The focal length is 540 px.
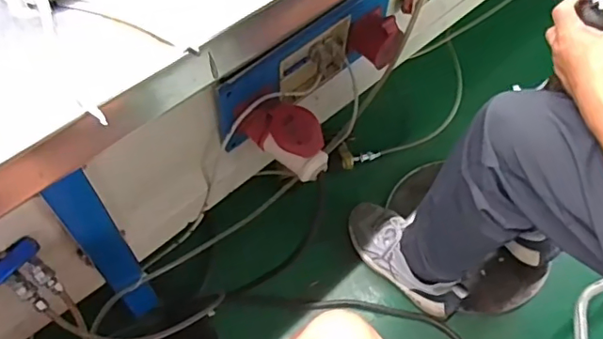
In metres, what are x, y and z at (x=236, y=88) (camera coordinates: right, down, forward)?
(-0.092, -0.114, 0.764)

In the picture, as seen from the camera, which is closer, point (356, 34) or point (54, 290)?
point (54, 290)

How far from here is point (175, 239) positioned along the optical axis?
0.91 m

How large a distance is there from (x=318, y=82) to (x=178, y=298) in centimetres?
51.8

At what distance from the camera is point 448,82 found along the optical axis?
128.4 centimetres

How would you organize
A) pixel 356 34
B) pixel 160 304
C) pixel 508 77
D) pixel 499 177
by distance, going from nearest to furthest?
pixel 499 177 < pixel 356 34 < pixel 160 304 < pixel 508 77

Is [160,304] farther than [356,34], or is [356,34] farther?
[160,304]

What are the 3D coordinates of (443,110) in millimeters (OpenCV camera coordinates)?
(339, -142, 1294)

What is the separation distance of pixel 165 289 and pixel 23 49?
28.51 inches

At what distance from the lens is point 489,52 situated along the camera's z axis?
1.25 meters

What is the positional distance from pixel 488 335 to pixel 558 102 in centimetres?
58.5

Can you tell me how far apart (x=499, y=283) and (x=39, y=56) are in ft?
3.10

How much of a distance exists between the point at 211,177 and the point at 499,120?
0.44 metres

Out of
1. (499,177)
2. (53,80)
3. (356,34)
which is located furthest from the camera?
(356,34)

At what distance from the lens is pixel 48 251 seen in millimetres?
690

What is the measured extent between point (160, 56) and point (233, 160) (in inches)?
18.55

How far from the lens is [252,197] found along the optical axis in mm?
1137

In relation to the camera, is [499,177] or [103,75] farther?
[499,177]

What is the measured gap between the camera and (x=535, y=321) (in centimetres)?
105.6

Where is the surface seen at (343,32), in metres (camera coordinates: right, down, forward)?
(0.068, -0.223, 0.877)

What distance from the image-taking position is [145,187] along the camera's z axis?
785 millimetres

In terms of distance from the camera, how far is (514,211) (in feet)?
2.30

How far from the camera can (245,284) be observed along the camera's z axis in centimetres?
105.7
